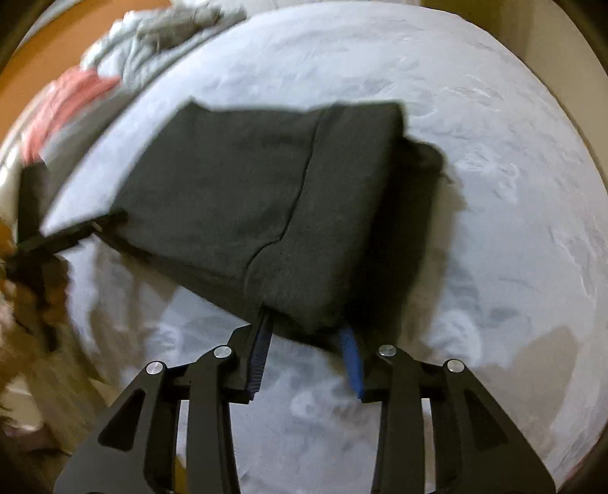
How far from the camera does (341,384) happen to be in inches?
4.94

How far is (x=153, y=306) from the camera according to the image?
0.601 ft

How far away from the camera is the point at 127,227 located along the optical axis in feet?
0.669

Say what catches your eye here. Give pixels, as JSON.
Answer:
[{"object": "pants", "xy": [265, 212]}]

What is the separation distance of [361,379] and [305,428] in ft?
0.290

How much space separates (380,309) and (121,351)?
246mm

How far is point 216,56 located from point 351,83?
0.582m

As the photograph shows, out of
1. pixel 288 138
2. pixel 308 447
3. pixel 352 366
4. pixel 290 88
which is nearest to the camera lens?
pixel 352 366

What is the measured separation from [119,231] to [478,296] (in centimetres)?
34.6

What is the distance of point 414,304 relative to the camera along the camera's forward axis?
0.134 m

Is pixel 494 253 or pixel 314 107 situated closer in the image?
pixel 494 253

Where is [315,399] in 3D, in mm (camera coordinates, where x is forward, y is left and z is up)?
(125, -7, -96)

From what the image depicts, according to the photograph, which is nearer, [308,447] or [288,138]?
[308,447]

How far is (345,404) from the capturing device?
0.120 meters

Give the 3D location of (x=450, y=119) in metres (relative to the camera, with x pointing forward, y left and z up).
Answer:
(0.204, -0.172, 0.150)

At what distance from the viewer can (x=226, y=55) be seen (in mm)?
498

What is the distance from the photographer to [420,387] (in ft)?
0.201

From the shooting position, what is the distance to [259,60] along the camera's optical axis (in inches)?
15.21
